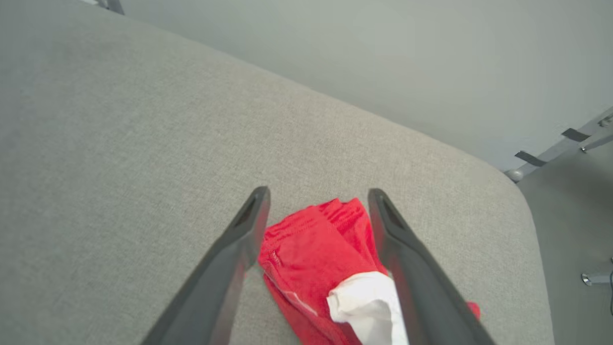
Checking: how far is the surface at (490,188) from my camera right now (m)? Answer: About 0.370 m.
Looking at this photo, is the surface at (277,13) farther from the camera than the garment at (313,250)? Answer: Yes.
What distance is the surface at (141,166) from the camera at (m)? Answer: Estimated at 0.268 m.
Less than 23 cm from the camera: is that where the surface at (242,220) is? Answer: Yes.
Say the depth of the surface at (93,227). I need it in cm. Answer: 23.0 cm from the camera.
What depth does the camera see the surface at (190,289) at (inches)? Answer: Maybe 2.5 in.
